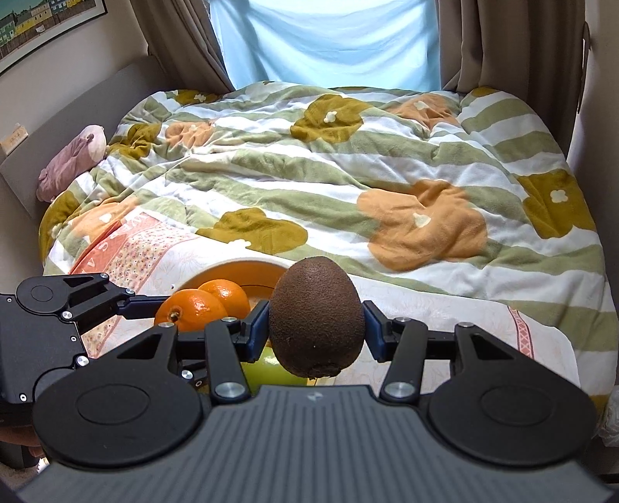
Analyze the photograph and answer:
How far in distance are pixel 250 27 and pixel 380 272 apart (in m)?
1.458

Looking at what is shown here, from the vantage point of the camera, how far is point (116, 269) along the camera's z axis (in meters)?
0.385

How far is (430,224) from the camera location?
0.552m

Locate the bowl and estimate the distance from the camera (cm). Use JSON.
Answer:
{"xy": [236, 266], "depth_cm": 30.4}

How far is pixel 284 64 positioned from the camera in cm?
133.3

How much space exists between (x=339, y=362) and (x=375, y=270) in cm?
42.7

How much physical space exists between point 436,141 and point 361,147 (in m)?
0.207

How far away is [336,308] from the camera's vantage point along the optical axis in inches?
4.49

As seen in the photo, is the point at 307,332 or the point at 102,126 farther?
the point at 102,126

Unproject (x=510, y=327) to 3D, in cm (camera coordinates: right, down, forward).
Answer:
(19.9, 9.0, 23.2)

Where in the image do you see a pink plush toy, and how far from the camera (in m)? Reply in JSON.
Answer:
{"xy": [73, 158], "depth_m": 0.862}

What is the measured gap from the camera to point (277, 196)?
0.708 metres

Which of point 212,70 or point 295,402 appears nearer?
point 295,402

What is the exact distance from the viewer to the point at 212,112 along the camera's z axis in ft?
3.892

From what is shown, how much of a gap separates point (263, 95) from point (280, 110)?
217 mm

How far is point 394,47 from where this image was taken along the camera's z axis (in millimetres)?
1079

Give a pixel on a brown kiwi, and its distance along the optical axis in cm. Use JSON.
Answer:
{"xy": [316, 321], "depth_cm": 11.1}

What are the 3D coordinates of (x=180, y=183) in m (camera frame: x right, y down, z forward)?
(-0.450, -0.185, 0.893)

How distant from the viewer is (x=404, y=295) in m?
0.293

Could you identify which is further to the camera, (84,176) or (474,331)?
(84,176)
